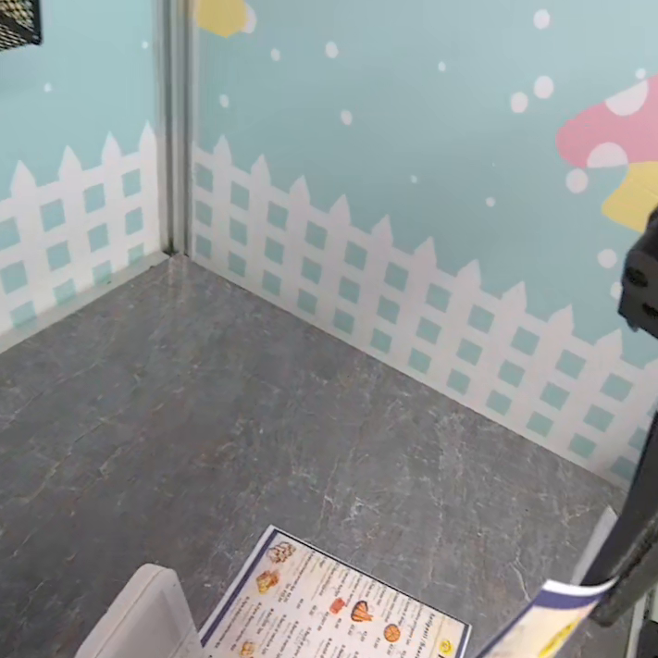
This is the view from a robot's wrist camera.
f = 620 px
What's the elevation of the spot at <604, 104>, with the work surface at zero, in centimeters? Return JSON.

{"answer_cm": 34.8}

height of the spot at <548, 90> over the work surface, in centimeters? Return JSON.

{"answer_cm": 34.1}

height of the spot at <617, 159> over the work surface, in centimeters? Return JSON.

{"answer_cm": 30.9}

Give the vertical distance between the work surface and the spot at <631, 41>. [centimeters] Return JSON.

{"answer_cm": 40.0}

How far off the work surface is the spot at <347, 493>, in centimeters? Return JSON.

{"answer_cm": 0.0}

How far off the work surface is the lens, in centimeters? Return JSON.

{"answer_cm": 49.2}

